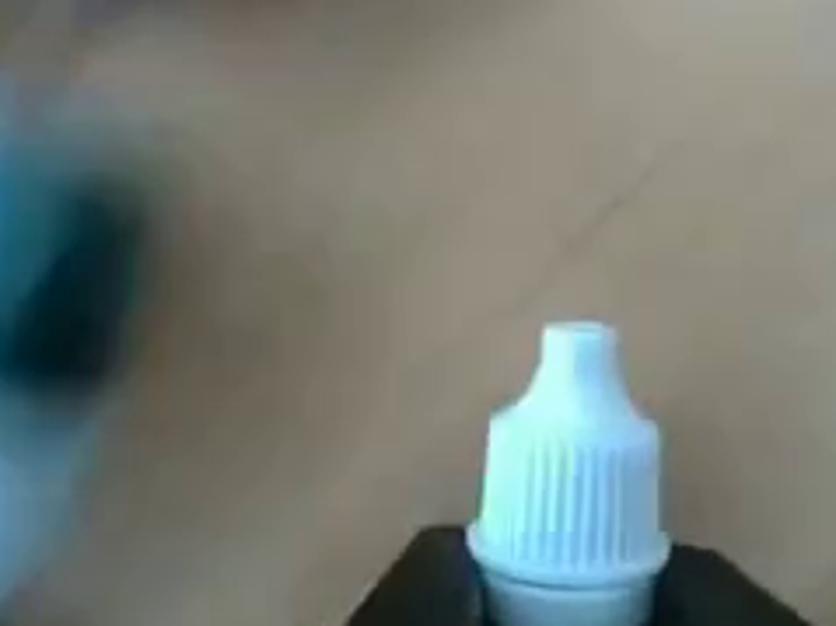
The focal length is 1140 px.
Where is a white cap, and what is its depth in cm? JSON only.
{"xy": [568, 487], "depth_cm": 9.1}
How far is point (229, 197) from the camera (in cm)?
11.4
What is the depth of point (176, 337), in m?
0.116
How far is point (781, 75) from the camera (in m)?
0.113
